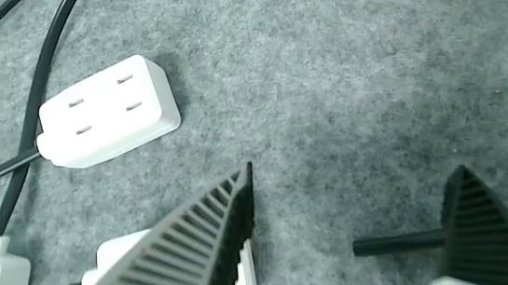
Tell me how wide the white plug seen at x=121, y=108 is.
[1] 69 mm
[2] 145 mm
[3] 305 mm
[4] 33 mm
[4] 33 mm
Measure the white plug seen at x=121, y=108 for me, longest side.
[1] 29 mm
[2] 57 mm
[2] 57 mm
Give me the range from the camera to the white plug seen at x=121, y=108.
[1] 160 mm
[2] 86 mm
[1] 160 mm
